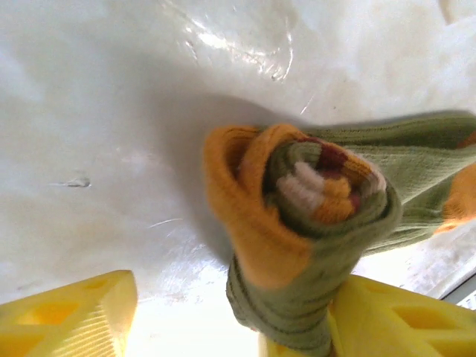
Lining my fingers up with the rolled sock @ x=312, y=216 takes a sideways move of 2.1 centimetres right.
